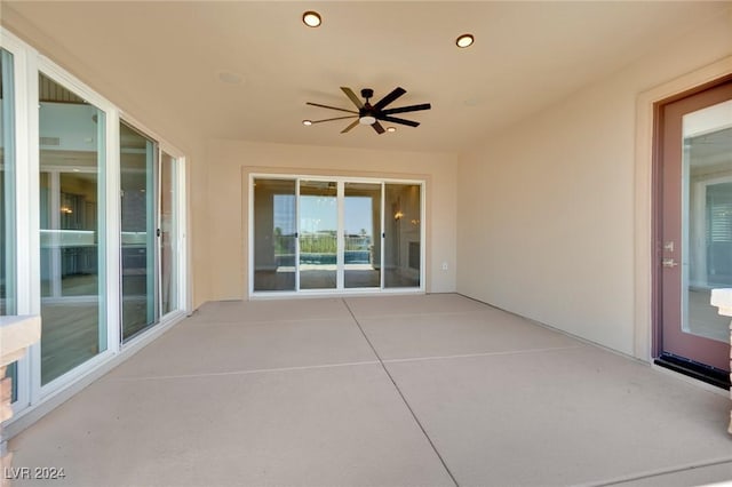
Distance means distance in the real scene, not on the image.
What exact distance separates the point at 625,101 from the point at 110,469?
15.1 feet

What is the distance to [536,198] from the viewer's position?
158 inches

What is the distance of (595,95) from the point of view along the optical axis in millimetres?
3223

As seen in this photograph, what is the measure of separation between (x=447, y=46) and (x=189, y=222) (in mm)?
3888

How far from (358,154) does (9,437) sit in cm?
517

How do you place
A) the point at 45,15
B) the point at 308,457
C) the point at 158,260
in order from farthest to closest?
the point at 158,260 > the point at 45,15 > the point at 308,457

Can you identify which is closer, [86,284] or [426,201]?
[86,284]

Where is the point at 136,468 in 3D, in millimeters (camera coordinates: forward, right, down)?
(1480, -1089, 1067)

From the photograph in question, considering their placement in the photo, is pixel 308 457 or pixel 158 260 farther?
pixel 158 260

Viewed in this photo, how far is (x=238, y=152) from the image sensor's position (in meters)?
5.36

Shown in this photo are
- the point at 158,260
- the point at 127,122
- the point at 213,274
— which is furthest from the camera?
the point at 213,274

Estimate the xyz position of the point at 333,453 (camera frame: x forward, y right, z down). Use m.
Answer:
(1.58, -0.17, 1.07)

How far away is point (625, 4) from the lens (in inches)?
84.7

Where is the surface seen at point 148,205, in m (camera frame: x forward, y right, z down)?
(3.42, -2.39, -0.42)

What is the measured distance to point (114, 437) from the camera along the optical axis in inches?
66.9

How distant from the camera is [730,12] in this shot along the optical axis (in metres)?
2.21

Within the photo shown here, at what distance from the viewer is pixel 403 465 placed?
4.92 feet

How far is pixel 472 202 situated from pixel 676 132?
2.99 metres

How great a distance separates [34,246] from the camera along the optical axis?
6.47ft

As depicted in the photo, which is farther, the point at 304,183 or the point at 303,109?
the point at 304,183

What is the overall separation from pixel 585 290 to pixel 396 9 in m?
3.23

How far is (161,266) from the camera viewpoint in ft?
12.4

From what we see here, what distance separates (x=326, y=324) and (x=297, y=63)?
9.51ft
